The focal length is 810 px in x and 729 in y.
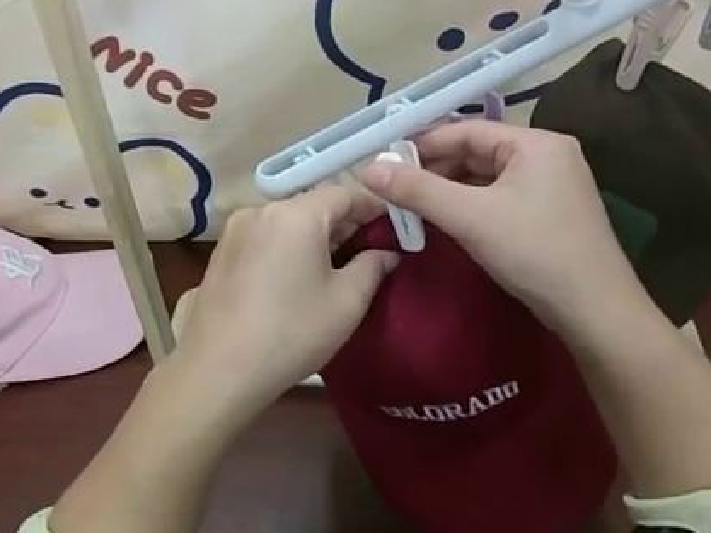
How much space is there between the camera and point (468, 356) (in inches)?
16.58

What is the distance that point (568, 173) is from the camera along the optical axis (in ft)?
1.17

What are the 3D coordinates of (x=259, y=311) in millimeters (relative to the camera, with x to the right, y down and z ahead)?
(-40, 21, 338)

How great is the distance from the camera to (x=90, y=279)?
706 millimetres

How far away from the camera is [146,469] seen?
0.33 metres

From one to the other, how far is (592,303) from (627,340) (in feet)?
0.07

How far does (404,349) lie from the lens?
1.376 feet

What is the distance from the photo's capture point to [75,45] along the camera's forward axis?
418 mm

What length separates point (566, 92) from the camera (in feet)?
1.68

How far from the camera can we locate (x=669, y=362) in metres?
0.34

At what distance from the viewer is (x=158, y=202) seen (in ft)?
2.26

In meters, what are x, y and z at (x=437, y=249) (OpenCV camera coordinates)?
(0.041, -0.010, 0.408)

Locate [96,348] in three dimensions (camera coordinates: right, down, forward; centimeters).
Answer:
(-22.1, 7.8, 68.7)
